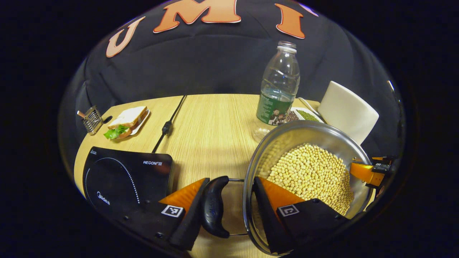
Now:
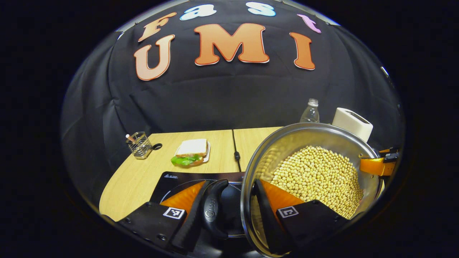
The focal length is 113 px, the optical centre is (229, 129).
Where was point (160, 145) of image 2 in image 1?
[111, 118]
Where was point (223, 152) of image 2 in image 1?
[159, 122]
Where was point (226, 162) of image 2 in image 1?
[155, 135]
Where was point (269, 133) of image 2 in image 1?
[230, 100]
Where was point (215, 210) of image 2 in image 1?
on the gripper
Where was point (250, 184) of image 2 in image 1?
on the gripper
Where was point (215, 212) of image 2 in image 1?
on the gripper
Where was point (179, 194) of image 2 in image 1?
on the gripper
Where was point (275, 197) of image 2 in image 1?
on the gripper
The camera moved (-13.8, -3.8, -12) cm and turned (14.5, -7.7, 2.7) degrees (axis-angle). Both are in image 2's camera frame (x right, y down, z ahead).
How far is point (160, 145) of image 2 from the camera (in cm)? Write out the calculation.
Same point in image 1: (111, 118)
Lens distortion: too large to triangulate
Depth by eye ≈ 43.7 cm
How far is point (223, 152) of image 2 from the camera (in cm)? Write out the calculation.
Same point in image 1: (159, 122)
Lens distortion: too large to triangulate
Depth by eye ≈ 41.4 cm
